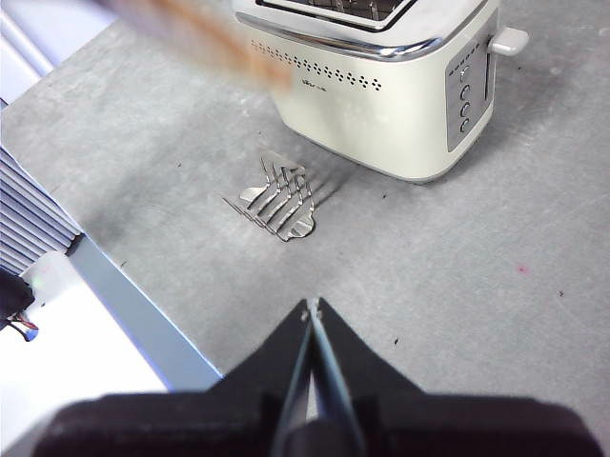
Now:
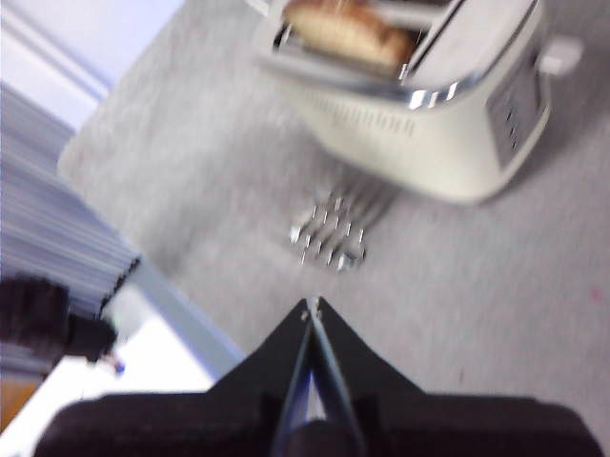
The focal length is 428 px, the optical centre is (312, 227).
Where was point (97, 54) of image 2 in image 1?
[54, 34]
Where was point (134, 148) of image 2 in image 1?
[83, 114]
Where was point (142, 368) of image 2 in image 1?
[58, 334]
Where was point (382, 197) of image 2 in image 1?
[336, 177]
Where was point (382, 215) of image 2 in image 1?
[334, 193]
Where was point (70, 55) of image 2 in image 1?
[24, 30]
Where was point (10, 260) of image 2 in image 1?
out of view
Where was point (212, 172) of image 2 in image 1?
[164, 143]
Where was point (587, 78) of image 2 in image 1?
[527, 90]
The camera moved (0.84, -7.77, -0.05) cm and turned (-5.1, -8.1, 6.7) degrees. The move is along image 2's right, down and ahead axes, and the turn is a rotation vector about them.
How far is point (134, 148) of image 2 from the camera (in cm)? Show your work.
Match in image 1: (83, 114)
Lens distortion: small
Corrected for the turn = (83, 114) rotated by (5.1, 8.1, -6.7) degrees = (138, 104)
Disparity in y = 104 − 148 = -44 px
Pixels from centre = 104 − 227 = -123 px
Depth = (focal length × move down − pixels from centre × move ahead) / disparity = (428 × (-7.77) − (-123) × (-0.05)) / (-44) = (-3325.56 − 6.15) / (-44) = -3331.71 / (-44) = 75.7 cm
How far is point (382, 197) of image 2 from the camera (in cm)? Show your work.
Match in image 1: (336, 177)
Lens distortion: small
Corrected for the turn = (336, 177) rotated by (5.1, 8.1, -6.7) degrees = (390, 131)
Disparity in y = 131 − 197 = -66 px
Pixels from centre = 131 − 227 = -96 px
Depth = (focal length × move down − pixels from centre × move ahead) / disparity = (428 × (-7.77) − (-96) × (-0.05)) / (-66) = (-3325.56 − 4.8) / (-66) = -3330.36 / (-66) = 50.5 cm
